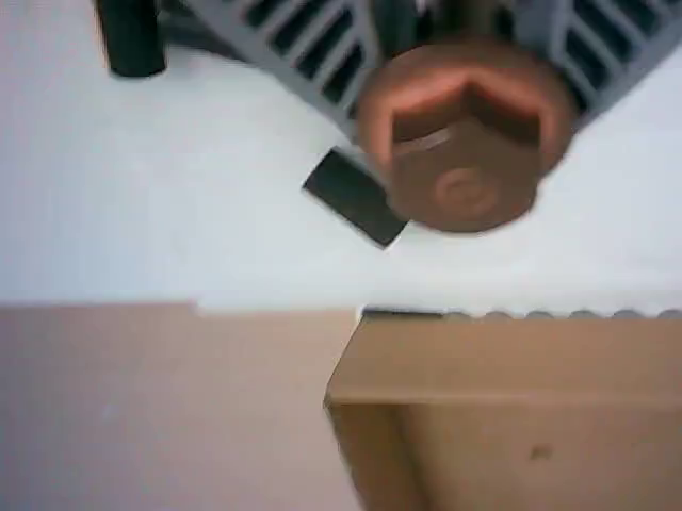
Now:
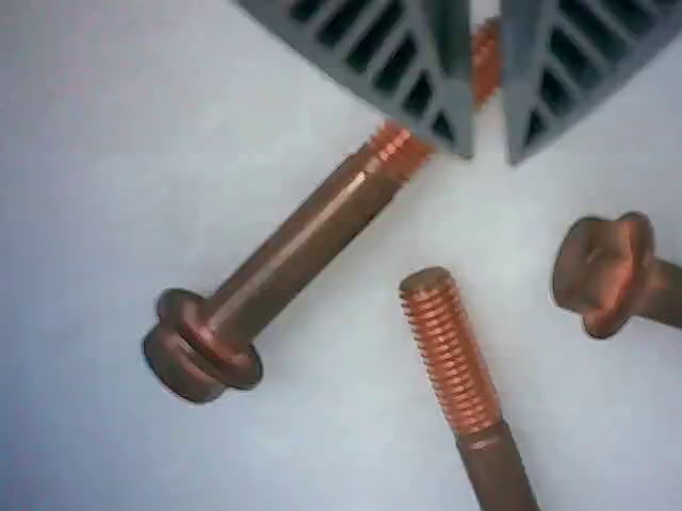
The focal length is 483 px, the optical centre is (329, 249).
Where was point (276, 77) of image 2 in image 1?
[111, 303]
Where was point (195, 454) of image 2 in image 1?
out of view
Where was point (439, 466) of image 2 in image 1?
out of view
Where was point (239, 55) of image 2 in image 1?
[84, 285]
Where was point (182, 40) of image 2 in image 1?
[40, 272]
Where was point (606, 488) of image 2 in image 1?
out of view
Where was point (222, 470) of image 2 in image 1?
out of view
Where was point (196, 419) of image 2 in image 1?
out of view
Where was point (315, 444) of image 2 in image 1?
out of view
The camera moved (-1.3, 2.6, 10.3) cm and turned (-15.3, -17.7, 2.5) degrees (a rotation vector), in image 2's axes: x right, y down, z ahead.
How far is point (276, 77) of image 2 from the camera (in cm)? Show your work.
Same point in image 1: (111, 303)
Lens distortion: small
Without the rotation = (111, 303) rotated by (15.3, 17.7, -2.5) degrees = (273, 179)
Shift in y = 179 − 77 = 102 px
Pixels from centre = 179 − 249 = -70 px
Depth = (focal length × move down − pixels from centre × move ahead) ÷ shift = (483 × 2.6 − (-70) × 10.3) ÷ 102 = (1255.8 − (-721)) ÷ 102 = 1976.8 ÷ 102 = 19.4 cm
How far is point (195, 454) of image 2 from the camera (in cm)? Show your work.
Same point in image 1: out of view, so can't triangulate
Depth ≈ 15.3 cm
